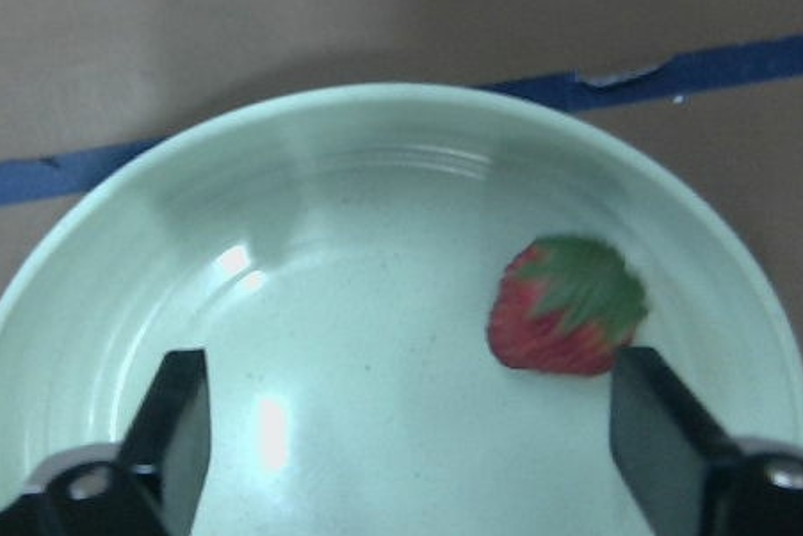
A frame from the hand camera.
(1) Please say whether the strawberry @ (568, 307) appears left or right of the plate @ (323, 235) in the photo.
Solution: right
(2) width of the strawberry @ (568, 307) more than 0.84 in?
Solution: yes
